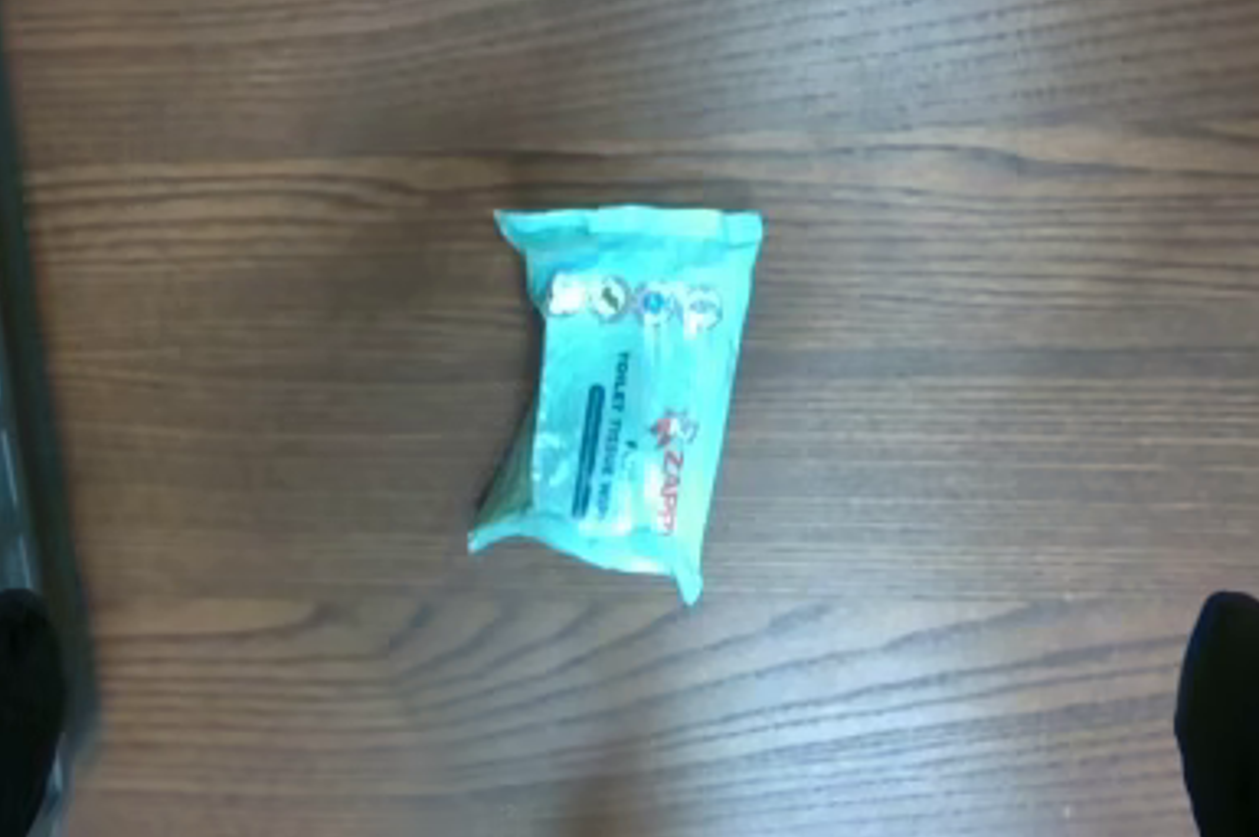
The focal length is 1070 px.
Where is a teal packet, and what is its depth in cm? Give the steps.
Pixel: (639, 273)
Opposite edges: (598, 565), (631, 207)
Span in pixels = sqrt((631 - 598)**2 + (565 - 207)**2) = 360 px
Physical span ~ 11.8 cm
Depth = focal length * physical span / span in pixels = 1070 * 11.8 / 360 = 35.1 cm
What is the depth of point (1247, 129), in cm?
33.2
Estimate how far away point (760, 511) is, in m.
0.368
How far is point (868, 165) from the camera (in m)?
0.344
